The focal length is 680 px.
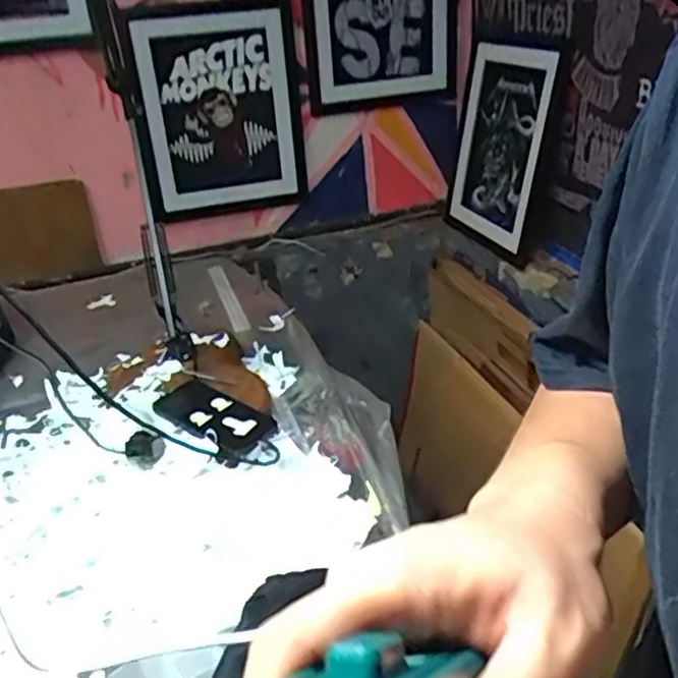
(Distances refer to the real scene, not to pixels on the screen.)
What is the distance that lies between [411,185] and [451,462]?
0.778 m

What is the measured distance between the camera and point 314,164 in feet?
6.064

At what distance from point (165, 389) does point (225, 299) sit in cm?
39.4

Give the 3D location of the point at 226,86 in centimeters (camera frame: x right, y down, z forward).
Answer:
(-28.4, -63.9, 171.9)

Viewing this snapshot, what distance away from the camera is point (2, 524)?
0.726 meters

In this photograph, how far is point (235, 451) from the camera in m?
0.815

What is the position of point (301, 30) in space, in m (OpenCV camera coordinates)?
(-0.092, -0.765, 1.686)

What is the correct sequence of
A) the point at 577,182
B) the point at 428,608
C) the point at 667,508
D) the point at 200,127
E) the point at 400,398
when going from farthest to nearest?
the point at 400,398, the point at 200,127, the point at 577,182, the point at 667,508, the point at 428,608

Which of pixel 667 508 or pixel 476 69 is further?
pixel 476 69

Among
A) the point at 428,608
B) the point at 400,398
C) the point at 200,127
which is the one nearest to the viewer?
the point at 428,608

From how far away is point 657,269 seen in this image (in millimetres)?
278

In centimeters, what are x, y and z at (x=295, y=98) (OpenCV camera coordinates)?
(-11.2, -62.4, 176.4)

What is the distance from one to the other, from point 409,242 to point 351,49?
53.3cm

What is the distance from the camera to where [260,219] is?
1843 millimetres

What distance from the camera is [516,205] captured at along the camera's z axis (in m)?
1.659

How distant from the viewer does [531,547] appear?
23.2 cm

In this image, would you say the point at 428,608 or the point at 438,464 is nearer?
the point at 428,608

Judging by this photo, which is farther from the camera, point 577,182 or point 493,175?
point 493,175

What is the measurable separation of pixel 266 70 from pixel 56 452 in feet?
3.901

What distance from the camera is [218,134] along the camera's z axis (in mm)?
1774

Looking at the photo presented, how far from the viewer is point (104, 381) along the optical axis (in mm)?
1083

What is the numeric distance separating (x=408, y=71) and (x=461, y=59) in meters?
0.152

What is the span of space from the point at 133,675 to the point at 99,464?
10.25 inches
